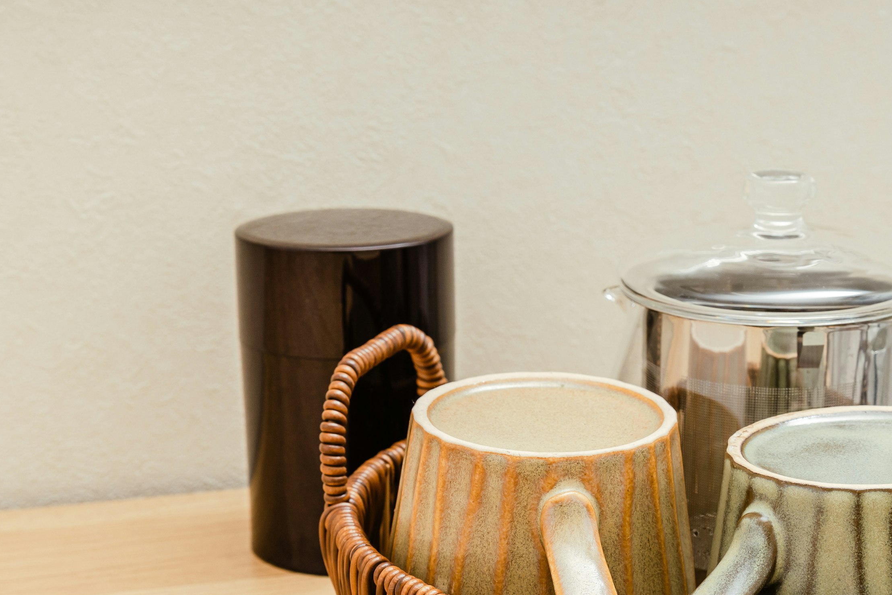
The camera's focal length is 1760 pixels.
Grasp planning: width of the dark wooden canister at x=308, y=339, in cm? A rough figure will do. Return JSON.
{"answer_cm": 9}
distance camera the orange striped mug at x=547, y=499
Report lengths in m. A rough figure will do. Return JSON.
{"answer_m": 0.54}
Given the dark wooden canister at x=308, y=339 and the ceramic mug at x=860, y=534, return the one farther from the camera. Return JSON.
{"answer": "dark wooden canister"}
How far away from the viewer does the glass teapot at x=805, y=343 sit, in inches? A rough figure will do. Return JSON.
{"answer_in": 24}
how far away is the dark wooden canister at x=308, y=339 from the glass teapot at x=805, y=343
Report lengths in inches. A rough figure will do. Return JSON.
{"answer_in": 8}
